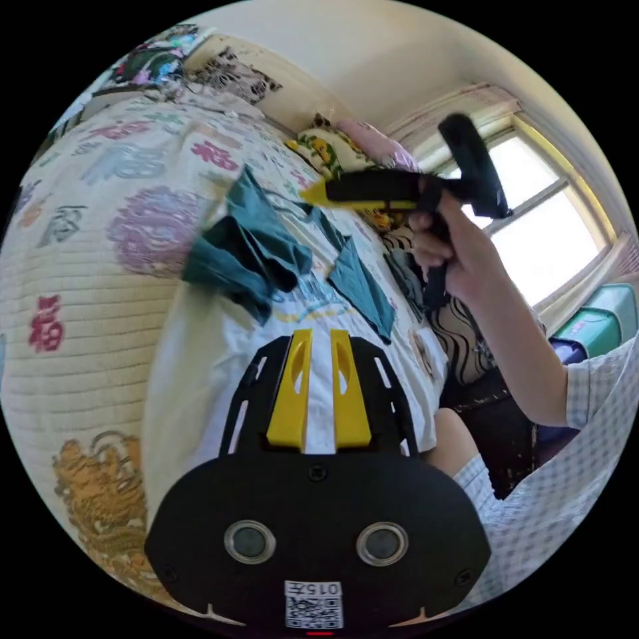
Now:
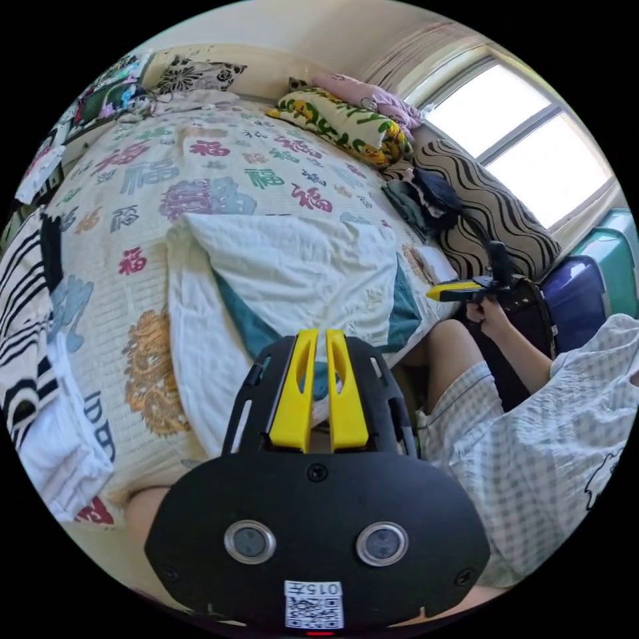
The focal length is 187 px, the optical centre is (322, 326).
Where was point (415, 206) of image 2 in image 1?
[416, 281]
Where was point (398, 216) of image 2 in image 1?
[399, 291]
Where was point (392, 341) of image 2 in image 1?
hidden
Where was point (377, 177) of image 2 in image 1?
[379, 242]
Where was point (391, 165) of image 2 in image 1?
[392, 230]
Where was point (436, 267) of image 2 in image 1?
[435, 354]
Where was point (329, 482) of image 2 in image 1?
on the gripper
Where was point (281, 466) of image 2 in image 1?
on the gripper
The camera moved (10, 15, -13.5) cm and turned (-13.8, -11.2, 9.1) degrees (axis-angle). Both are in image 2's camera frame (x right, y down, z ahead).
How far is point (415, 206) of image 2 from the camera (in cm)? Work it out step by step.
Match in image 1: (416, 281)
Lens distortion: too large to triangulate
Estimated depth ≈ 90.9 cm
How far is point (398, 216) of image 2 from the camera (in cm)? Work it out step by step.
Match in image 1: (399, 291)
Lens distortion: too large to triangulate
Estimated depth ≈ 90.3 cm
